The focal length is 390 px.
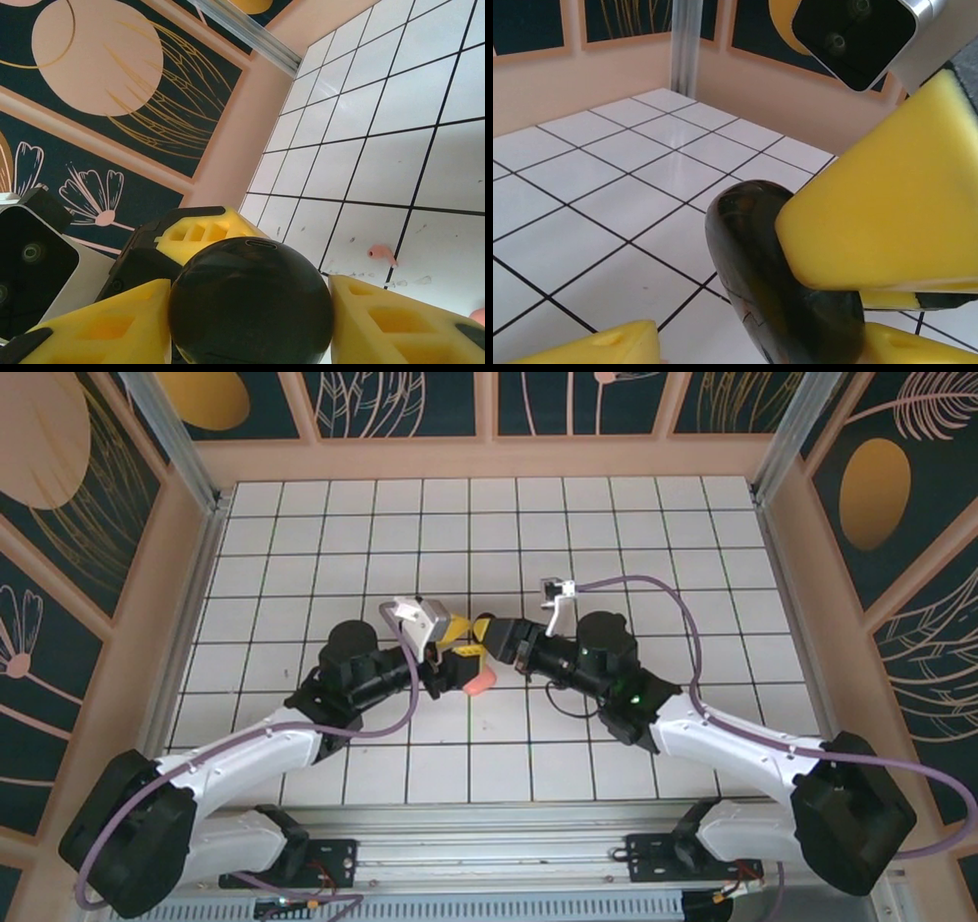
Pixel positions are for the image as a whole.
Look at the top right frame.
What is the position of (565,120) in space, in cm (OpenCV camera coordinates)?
(-27.6, -10.1, 64.6)

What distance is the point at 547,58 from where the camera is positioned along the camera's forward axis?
596 mm

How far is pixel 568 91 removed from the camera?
0.648 metres

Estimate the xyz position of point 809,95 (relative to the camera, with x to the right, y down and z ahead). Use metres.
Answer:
(0.140, -0.162, 0.736)

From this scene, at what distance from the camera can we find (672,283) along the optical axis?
0.383m

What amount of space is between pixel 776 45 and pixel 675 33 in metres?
0.218

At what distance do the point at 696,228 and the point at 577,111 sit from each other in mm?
361

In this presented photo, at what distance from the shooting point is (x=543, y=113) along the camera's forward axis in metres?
0.622

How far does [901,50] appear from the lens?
0.131m

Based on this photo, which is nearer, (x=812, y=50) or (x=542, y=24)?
(x=812, y=50)

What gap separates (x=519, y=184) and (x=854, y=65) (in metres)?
0.461

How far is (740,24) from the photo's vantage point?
0.761 m

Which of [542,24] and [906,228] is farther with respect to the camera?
[542,24]

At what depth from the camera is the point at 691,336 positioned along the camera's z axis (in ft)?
1.096

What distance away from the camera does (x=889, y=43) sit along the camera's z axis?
0.132m

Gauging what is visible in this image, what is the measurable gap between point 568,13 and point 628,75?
0.541 feet

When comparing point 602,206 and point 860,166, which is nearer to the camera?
point 860,166

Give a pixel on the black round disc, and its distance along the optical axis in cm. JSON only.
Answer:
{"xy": [765, 286], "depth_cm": 7.2}
